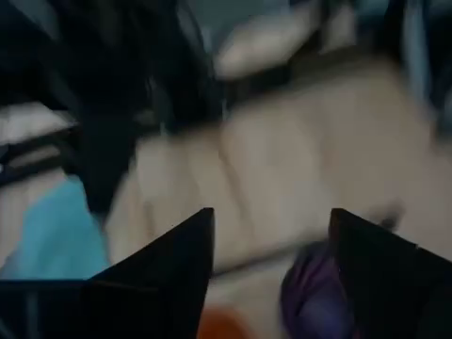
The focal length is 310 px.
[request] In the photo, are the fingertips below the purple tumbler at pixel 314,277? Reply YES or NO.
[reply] NO.
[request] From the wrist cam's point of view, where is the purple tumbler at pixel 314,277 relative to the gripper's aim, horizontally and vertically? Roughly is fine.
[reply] Needs 3 centimeters to the right and 8 centimeters down to point at the purple tumbler at pixel 314,277.
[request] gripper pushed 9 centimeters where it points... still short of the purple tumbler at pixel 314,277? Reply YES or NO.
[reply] NO
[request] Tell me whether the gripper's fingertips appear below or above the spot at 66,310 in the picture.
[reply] In the picture, the gripper's fingertips are above the spot at 66,310.
